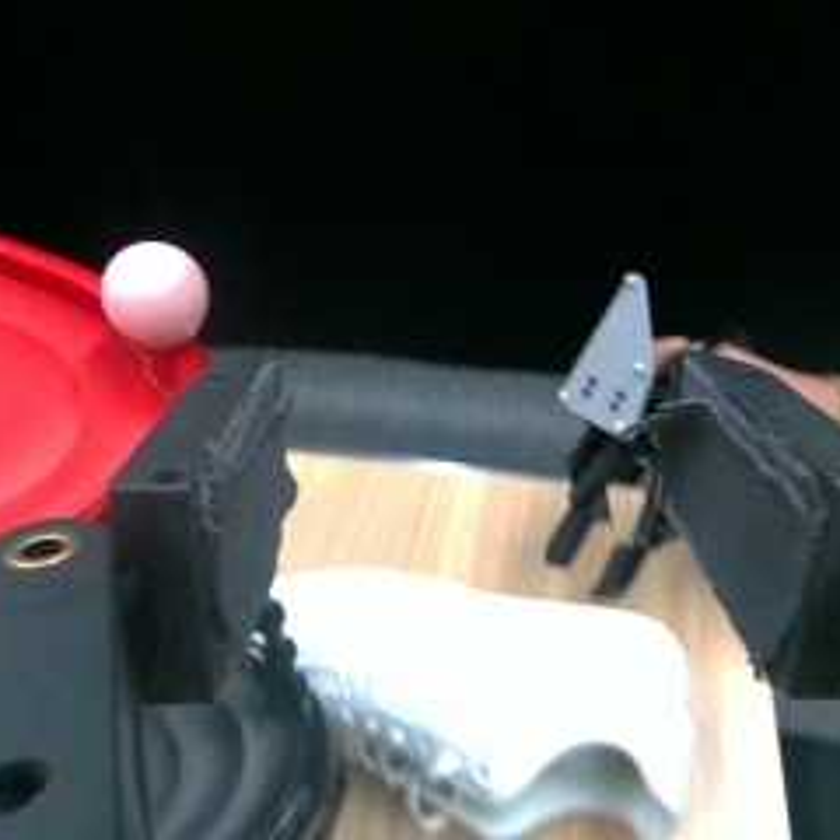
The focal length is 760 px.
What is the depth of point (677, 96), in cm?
90.6
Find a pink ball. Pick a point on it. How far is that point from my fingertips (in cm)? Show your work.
Where the fingertips would meet: pixel (457, 387), depth ≈ 10.8 cm
Pink ball: pixel (152, 288), depth ≈ 22.0 cm
Ahead = object depth − fingertip depth = 22.0 − 10.8 = 11.2 cm
Right of the fingertips ≈ -8.3 cm
Down from the fingertips ≈ -3.4 cm
Distance = √(ahead² + right² + down²) = √(11.2² + (-8.3)² + (-3.4)²) = 14.3 cm
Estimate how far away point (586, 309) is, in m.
1.11
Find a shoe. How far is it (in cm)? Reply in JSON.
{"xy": [509, 701], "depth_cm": 38.3}
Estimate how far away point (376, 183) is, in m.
1.05
